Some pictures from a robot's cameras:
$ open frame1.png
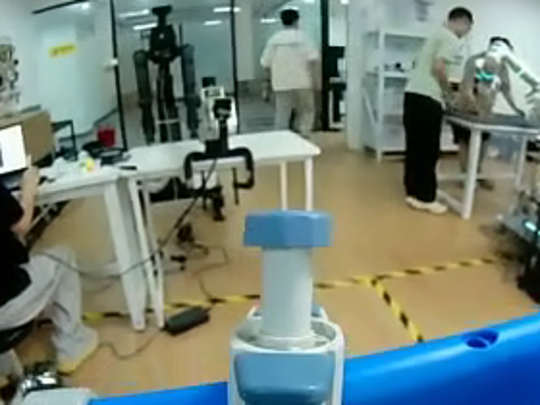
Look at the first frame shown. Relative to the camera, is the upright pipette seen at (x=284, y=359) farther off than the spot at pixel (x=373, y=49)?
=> No.
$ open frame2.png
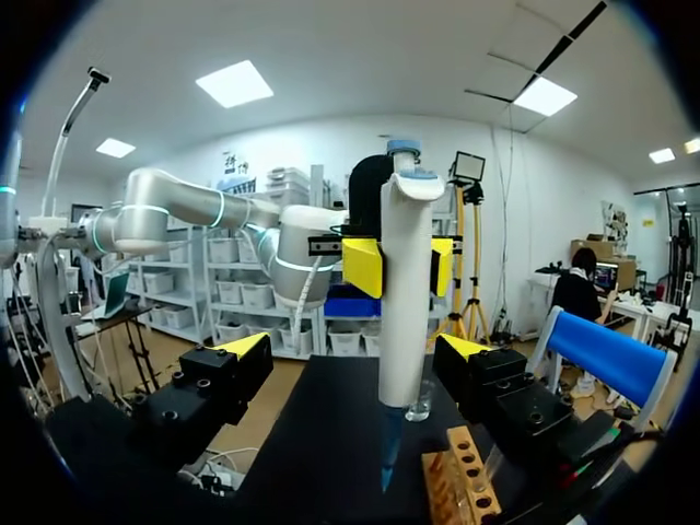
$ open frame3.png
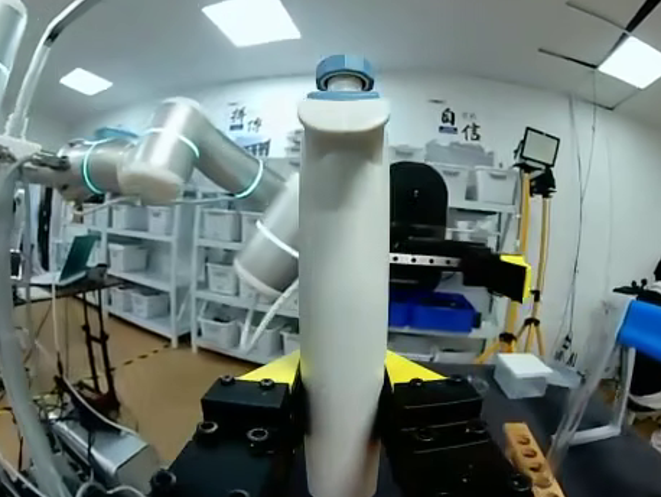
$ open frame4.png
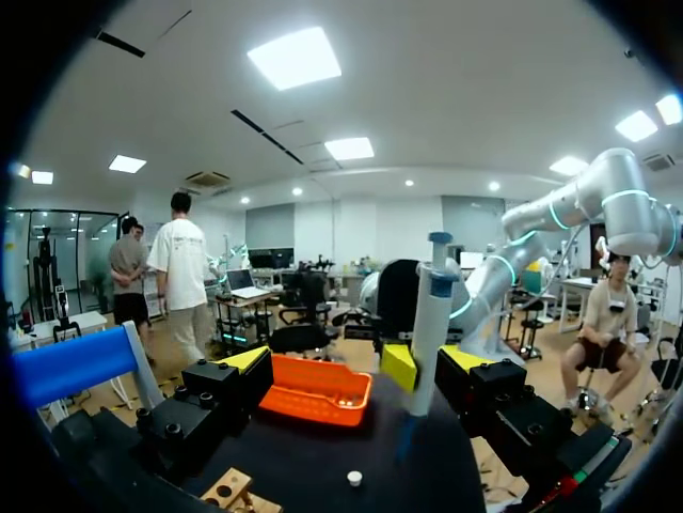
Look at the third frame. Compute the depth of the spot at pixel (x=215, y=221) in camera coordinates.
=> Around 2.2 metres.
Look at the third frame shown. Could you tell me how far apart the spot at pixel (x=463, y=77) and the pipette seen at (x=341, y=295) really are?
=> Around 2.9 metres.
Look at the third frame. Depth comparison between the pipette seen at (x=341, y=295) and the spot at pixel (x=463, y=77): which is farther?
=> The spot at pixel (x=463, y=77).
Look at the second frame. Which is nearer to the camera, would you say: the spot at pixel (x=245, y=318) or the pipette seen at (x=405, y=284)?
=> The pipette seen at (x=405, y=284).
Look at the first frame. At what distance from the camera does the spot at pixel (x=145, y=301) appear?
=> Around 1.9 metres.
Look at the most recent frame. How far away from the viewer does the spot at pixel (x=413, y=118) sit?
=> Around 2.1 metres.
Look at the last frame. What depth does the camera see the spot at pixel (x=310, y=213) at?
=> Around 5.6 metres.
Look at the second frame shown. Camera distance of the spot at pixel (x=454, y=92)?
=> Around 1.7 metres.
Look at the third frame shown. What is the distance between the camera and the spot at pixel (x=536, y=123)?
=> Around 2.1 metres.
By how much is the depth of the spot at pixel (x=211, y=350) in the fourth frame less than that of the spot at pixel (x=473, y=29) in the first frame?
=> 2.0 metres.
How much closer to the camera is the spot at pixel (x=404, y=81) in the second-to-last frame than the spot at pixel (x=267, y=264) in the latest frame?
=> 3.5 metres.
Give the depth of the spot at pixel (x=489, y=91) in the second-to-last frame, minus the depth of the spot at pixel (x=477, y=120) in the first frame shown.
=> -0.5 metres.
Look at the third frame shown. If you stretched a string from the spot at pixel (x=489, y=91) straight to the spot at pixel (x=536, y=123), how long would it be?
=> Around 0.5 metres.
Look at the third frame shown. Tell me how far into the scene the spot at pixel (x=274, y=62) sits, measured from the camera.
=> Around 2.5 metres.
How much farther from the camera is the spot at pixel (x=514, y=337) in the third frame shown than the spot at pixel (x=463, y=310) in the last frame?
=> 1.2 metres.
